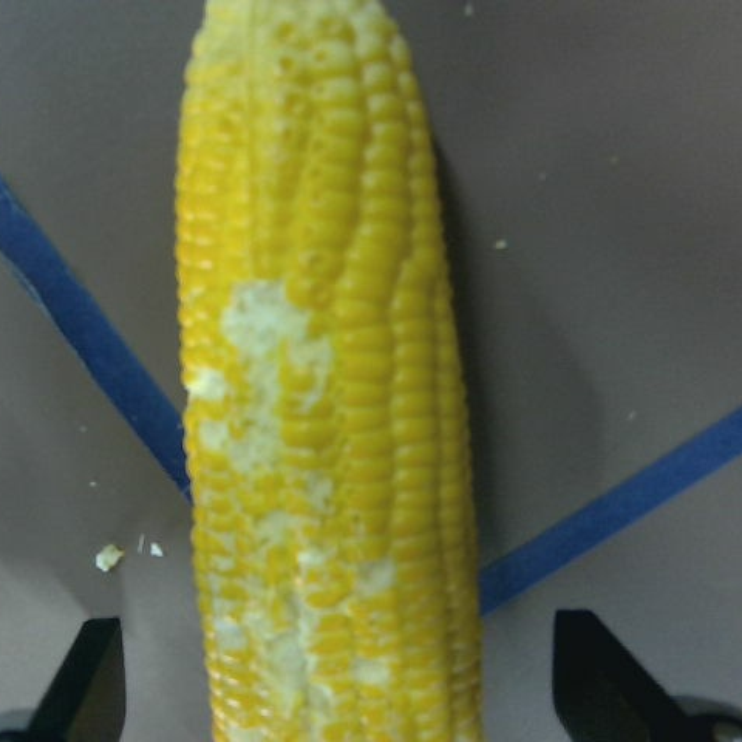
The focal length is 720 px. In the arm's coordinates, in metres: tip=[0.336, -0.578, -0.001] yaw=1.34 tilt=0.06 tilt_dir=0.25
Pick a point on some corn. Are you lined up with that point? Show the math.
Corn: pixel (320, 387)
Where the gripper would land: (332, 625)
Error right in the picture: about -0.006 m
Error up in the picture: about 0.064 m
Picture right, in the arm's axes = (cos(yaw), sin(yaw)) = (cos(1.34), sin(1.34)) = (0.229, 0.973)
Picture up, in the arm's axes = (-sin(yaw), cos(yaw)) = (-0.973, 0.229)
Move = error right * picture right + error up * picture up = -0.006 * (0.229, 0.973) + 0.064 * (-0.973, 0.229) = (-0.064, 0.009) m
Target = tip + move = (0.336, -0.578) + (-0.064, 0.009) = (0.272, -0.569) m
Distance to move = sqrt((-0.064)^2 + 0.009^2) = 0.065 m
Lined up (within 0.02 m)? 0.065 >= 0.02, so no
